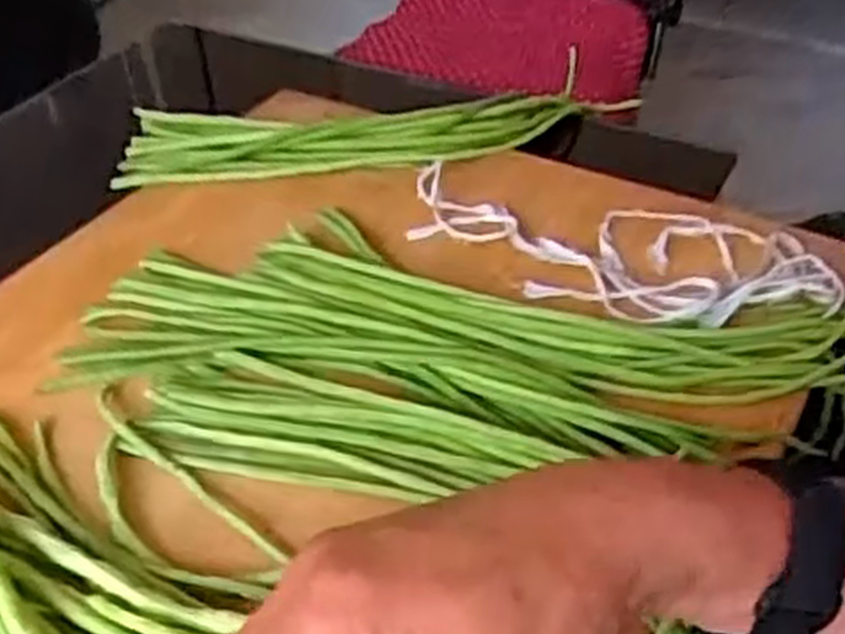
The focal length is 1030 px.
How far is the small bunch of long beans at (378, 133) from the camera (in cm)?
83.6
